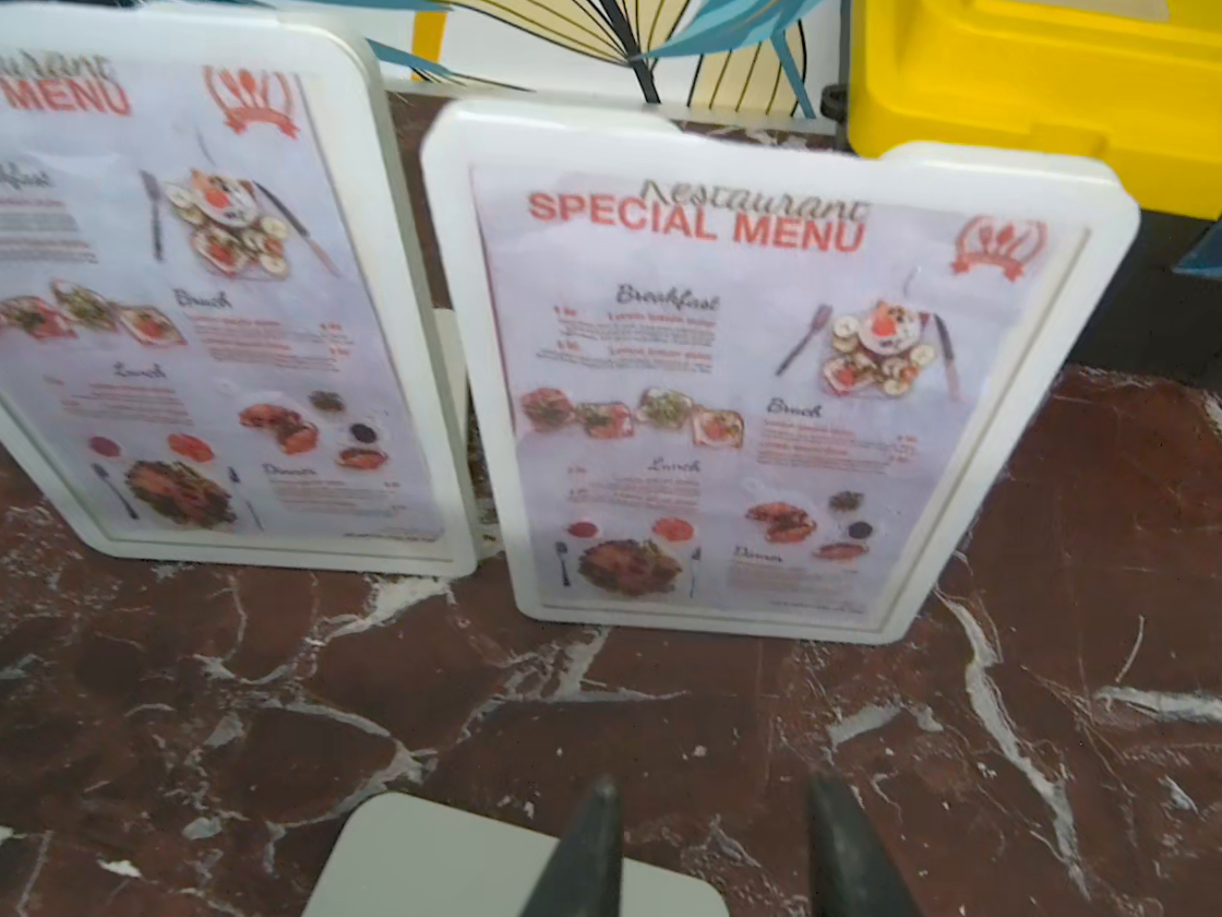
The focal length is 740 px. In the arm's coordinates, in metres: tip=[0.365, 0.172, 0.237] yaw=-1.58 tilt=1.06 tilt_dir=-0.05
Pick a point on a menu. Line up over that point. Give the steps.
Menu: at (99, 206)
Spot straight below the gripper: (671, 889)
Offset right in the image ≈ -0.175 m
Offset up in the image ≈ 0.147 m
Image right, in the arm's axes = (cos(yaw), sin(yaw)) = (cos(-1.58), sin(-1.58)) = (-0.009, -1.000)
Image up, in the arm's axes = (-sin(yaw), cos(yaw)) = (1.000, -0.009)
Move = offset right × image right + offset up × image up = -0.175 × (-0.009, -1.000) + 0.147 × (1.000, -0.009) = (0.149, 0.174) m
New position = tip + move = (0.365, 0.172) + (0.149, 0.174) = (0.514, 0.346) m
Length of the move = √(0.149² + 0.174²) = 0.229 m
Lined up to begin with (within 0.02 m)? 0.229 ≥ 0.02, so no
